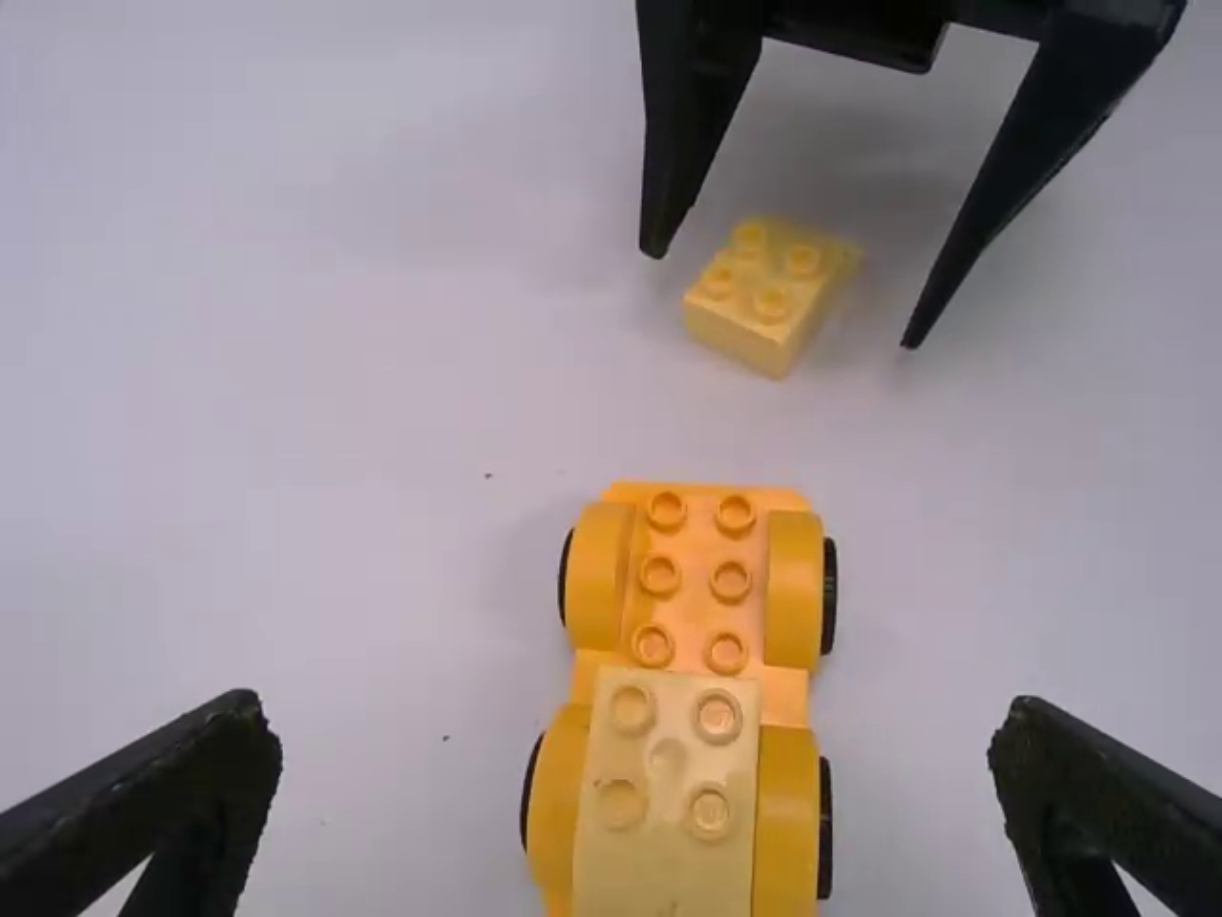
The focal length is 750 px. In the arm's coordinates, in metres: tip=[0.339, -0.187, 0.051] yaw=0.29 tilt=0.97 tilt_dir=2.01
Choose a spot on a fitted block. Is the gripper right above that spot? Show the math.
Fitted block: at (671, 849)
Going straight down, the gripper lands at: (687, 774)
Gap right in the image ≈ -0.004 m
Gap up in the image ≈ -0.012 m
Image right, in the arm's axes = (cos(yaw), sin(yaw)) = (cos(0.29), sin(0.29)) = (0.958, 0.286)
Image up, in the arm's axes = (-sin(yaw), cos(yaw)) = (-0.286, 0.958)
Move = gap right * image right + gap up * image up = -0.004 * (0.958, 0.286) + (-0.012) * (-0.286, 0.958) = (0.000, -0.013) m
New position = tip + move = (0.339, -0.187) + (0.000, -0.013) = (0.339, -0.200) m
Length of the move = sqrt(0.000^2 + (-0.013)^2) = 0.013 m
Lined up (within 0.02 m)? 0.013 < 0.02, so yes
